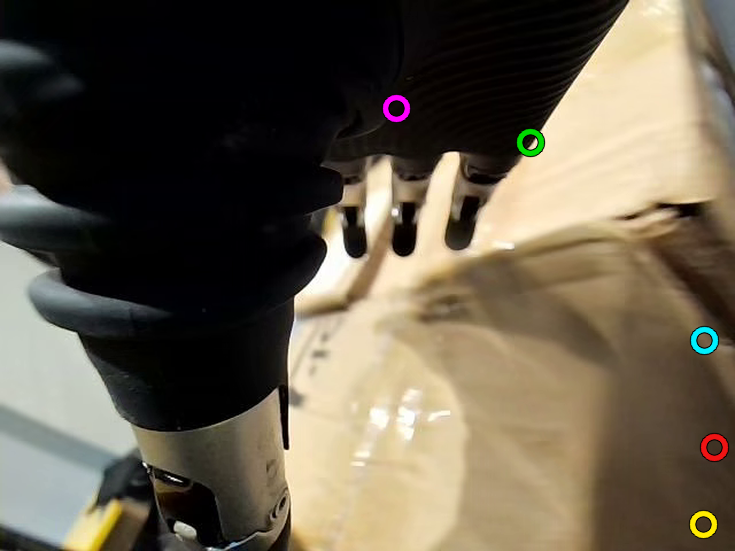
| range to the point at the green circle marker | 8.6 cm. |
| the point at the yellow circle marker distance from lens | 7.5 cm. |
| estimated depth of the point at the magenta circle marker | 7.3 cm. |
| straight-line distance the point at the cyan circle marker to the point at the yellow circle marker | 4.3 cm. |
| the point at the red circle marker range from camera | 8.0 cm. |
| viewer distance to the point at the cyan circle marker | 9.0 cm. |
